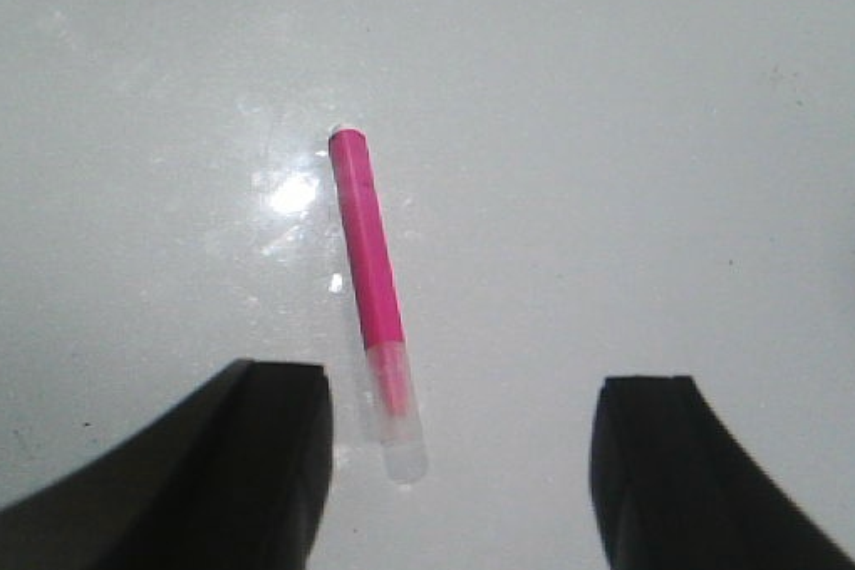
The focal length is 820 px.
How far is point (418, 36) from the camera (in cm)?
37.7
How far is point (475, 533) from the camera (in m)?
0.288
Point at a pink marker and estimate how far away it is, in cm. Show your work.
Pixel: (361, 213)
Opposite edges: (346, 128), (409, 481)
Span in the image = sqrt((409 - 346)^2 + (481 - 128)^2) = 359 px
Actual span ≈ 14.0 cm
Depth = focal length * actual span / span in the image = 820 * 14.0 / 359 = 32.0 cm
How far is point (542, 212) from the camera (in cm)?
34.4
